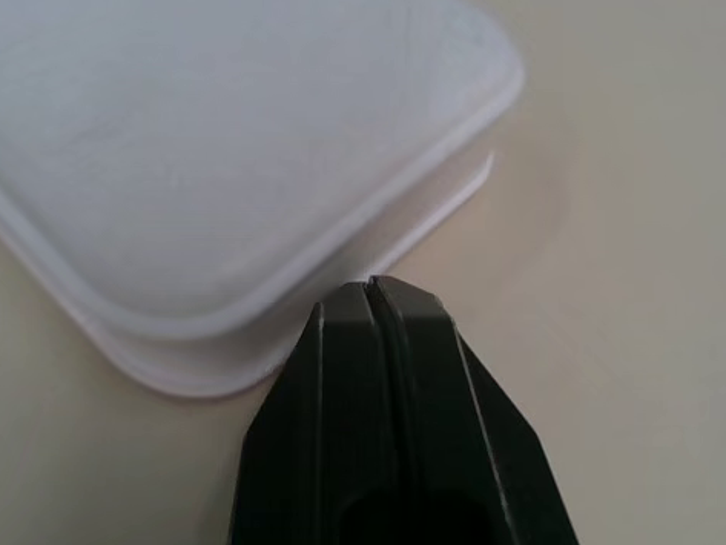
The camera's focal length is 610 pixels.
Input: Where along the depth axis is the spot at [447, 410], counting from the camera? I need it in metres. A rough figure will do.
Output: 0.06 m from the camera.
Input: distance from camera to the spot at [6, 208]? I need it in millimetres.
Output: 85 mm, roughly.
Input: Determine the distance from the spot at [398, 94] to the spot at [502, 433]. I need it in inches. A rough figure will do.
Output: Roughly 2 in in a straight line.
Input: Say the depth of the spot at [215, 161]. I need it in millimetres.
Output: The camera is 90 mm from the spot at [215, 161].
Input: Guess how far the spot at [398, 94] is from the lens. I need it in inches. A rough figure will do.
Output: Roughly 4 in from the viewpoint.
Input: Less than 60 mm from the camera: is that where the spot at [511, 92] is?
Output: no
